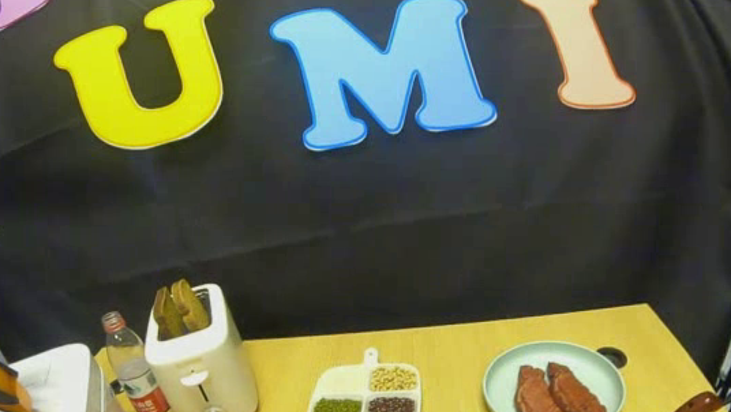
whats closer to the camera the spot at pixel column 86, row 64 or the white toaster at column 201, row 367 The white toaster at column 201, row 367.
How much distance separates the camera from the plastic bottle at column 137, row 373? Approx. 48.6 cm.
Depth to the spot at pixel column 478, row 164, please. Approx. 77.3 cm.
